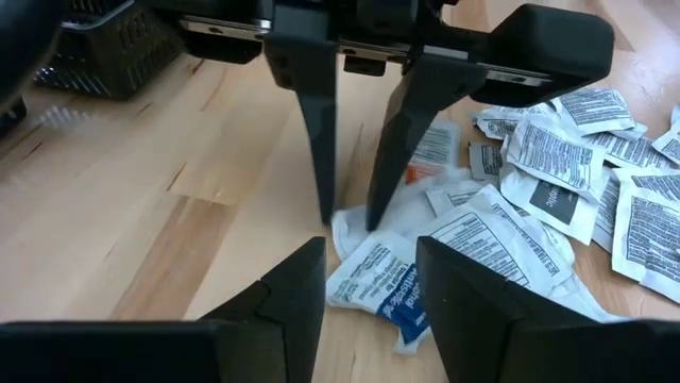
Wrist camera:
jaw tips to the blue label at [400, 309] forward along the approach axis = 11mm
left-right and up-down from the tool axis to the blue label at [400, 309] = right 12mm, down 30mm
